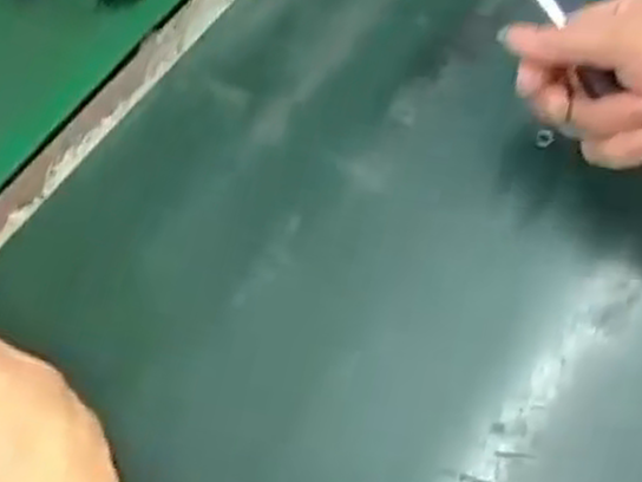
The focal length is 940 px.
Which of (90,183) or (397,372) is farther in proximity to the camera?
(90,183)

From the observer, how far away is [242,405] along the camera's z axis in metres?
0.462

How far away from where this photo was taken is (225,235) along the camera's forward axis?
19.29 inches

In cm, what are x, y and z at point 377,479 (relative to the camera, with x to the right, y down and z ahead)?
(2.7, 11.5, 46.1)

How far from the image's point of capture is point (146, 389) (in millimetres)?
465

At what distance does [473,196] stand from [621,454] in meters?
0.150

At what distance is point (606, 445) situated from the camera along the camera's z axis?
1.482 feet

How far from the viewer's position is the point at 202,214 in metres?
0.498

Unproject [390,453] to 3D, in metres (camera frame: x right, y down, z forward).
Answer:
(0.034, 0.103, 0.464)

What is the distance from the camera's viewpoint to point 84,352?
1.532ft

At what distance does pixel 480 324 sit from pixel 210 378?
0.447 ft

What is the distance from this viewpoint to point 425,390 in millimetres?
468

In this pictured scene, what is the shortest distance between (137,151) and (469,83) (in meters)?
0.187

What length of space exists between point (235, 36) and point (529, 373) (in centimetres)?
26.1

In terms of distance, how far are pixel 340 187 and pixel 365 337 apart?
0.083 metres

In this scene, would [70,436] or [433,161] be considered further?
[433,161]

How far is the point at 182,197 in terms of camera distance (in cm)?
50.6

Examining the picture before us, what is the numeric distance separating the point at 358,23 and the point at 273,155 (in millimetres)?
102

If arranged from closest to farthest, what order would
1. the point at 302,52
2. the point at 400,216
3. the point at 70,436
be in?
1. the point at 70,436
2. the point at 400,216
3. the point at 302,52

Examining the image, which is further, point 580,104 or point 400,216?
point 400,216

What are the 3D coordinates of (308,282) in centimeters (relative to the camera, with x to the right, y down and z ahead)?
(-0.6, 2.1, 47.7)

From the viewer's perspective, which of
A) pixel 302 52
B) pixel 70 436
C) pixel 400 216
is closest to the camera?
pixel 70 436

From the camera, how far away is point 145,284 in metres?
0.479
